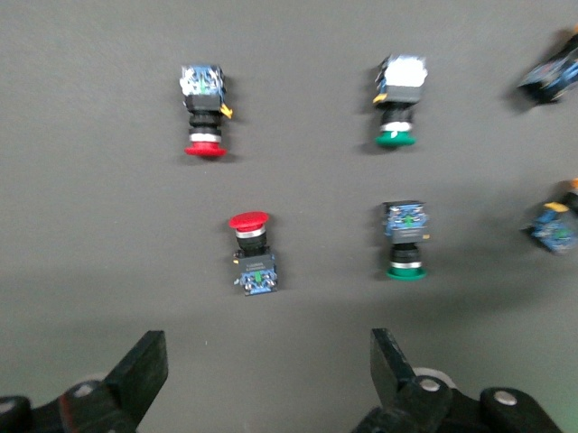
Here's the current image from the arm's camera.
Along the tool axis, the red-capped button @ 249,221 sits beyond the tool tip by 17 centimeters.
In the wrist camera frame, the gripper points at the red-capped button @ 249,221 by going up.
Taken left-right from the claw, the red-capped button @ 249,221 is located 3 centimeters to the left.
